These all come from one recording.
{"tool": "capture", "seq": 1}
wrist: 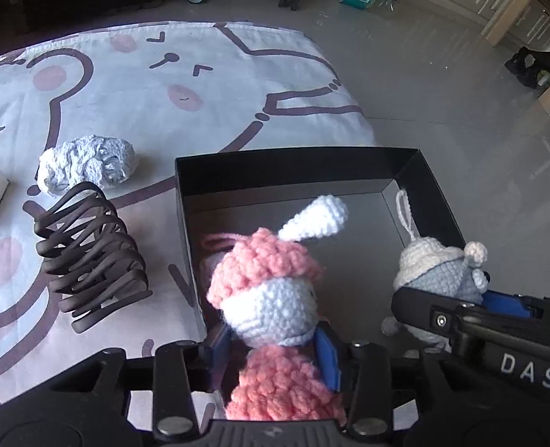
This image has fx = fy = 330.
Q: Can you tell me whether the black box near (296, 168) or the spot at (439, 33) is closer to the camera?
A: black box near (296, 168)
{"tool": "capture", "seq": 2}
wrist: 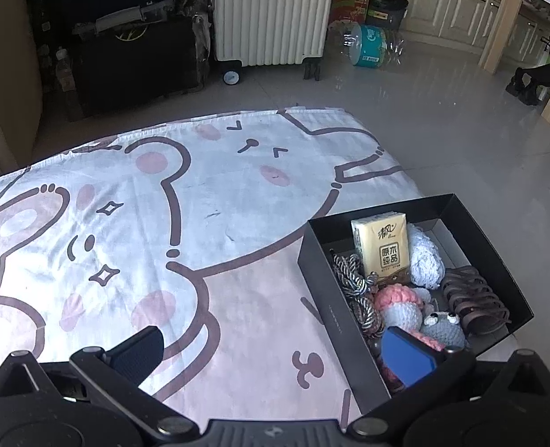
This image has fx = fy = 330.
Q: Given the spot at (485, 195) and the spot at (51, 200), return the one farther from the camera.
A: spot at (485, 195)
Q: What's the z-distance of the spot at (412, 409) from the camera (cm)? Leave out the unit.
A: 6.2
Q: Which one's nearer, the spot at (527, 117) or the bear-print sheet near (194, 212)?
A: bear-print sheet near (194, 212)
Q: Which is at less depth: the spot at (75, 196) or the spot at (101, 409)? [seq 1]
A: spot at (101, 409)
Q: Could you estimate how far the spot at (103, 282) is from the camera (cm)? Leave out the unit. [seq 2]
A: 31.7
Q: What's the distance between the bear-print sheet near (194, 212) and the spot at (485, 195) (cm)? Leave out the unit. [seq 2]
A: 74.8
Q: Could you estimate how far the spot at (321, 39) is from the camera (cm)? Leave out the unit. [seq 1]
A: 77.1
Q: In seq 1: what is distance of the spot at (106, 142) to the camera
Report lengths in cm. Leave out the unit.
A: 22.1
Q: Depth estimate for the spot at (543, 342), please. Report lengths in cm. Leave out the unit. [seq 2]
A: 48.8
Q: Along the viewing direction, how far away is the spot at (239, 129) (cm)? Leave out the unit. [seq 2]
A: 49.9
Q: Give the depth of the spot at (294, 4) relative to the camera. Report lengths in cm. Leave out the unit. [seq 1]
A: 81.4
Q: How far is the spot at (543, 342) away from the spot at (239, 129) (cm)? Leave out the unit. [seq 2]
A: 72.4
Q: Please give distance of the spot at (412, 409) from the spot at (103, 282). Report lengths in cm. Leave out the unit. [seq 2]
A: 33.5
